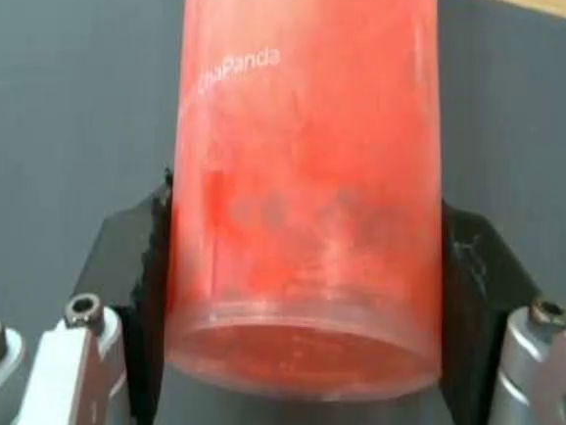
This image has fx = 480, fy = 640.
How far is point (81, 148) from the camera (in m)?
0.172
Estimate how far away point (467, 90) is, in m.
0.160
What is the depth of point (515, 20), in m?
0.166
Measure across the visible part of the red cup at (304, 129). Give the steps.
Real size: about 5.9 cm
Opposite edges: (177, 129), (438, 129)
Size in the image = 438 - 177 = 261 px
